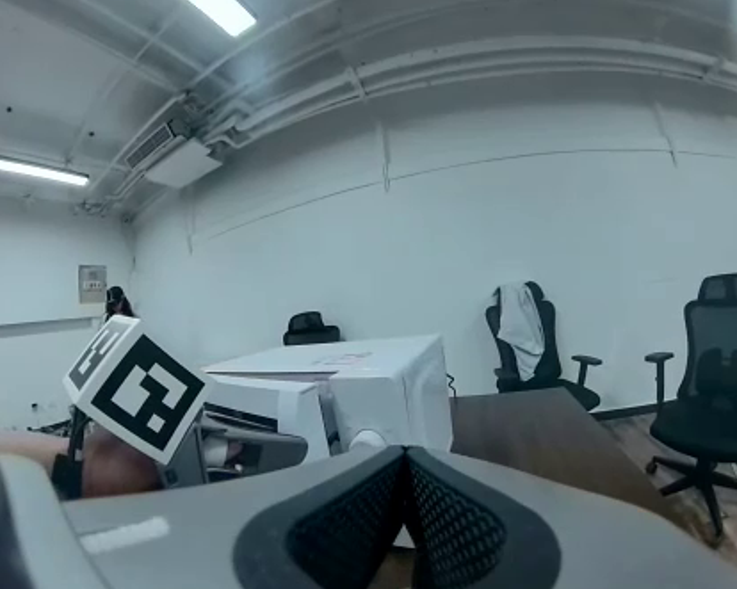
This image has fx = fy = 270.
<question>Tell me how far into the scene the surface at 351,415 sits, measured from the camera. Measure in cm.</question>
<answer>approximately 29.2 centimeters</answer>
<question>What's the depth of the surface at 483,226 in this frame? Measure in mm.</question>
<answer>approximately 1867 millimeters</answer>
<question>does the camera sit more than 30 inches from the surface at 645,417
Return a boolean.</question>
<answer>true</answer>
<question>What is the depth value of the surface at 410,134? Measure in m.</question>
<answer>approximately 2.126 meters</answer>
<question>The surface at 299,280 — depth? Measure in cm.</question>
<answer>approximately 247.8 centimeters</answer>
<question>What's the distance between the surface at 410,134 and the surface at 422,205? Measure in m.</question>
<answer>approximately 0.673 meters</answer>
